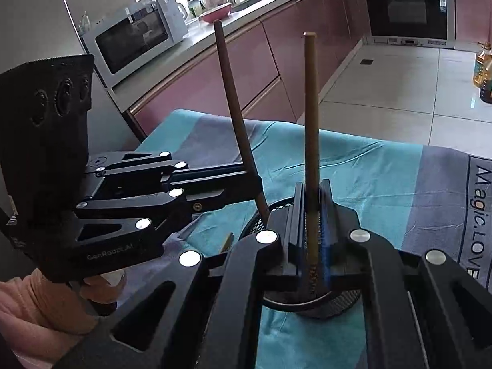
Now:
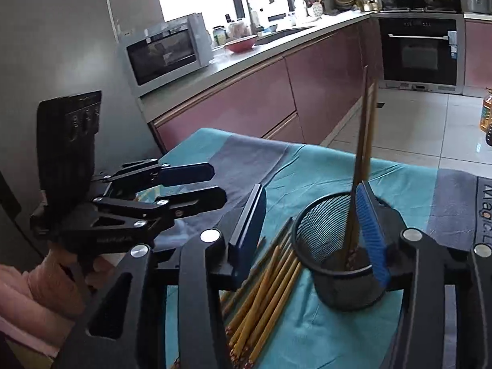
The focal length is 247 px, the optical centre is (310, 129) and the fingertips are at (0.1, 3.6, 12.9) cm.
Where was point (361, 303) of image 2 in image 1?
[329, 313]
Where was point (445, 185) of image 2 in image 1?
[431, 167]
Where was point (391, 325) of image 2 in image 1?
[363, 334]
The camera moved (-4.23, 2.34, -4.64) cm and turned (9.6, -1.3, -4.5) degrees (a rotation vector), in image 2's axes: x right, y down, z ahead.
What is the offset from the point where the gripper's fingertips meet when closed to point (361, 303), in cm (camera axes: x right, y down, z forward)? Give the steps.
In image 1: (329, 313)
Lens distortion: too large to triangulate
Estimated depth ≈ 19.0 cm
Right of the camera ≈ 4.9 cm
Down from the camera ≈ 16.7 cm
Offset = (right, down, depth) - fingertips = (4.9, 16.7, 19.0) - (0.1, 3.6, 12.9) = (4.8, 13.1, 6.1) cm
Between the fingers? no
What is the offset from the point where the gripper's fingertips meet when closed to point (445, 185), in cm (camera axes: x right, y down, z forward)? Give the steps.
In image 1: (431, 167)
Lens distortion: too large to triangulate
Estimated depth ≈ 29.9 cm
Right of the camera ≈ 18.8 cm
Down from the camera ≈ 7.8 cm
Offset = (right, down, depth) - fingertips = (18.8, 7.8, 29.9) - (0.1, 3.6, 12.9) = (18.7, 4.2, 17.0) cm
Between the fingers? no
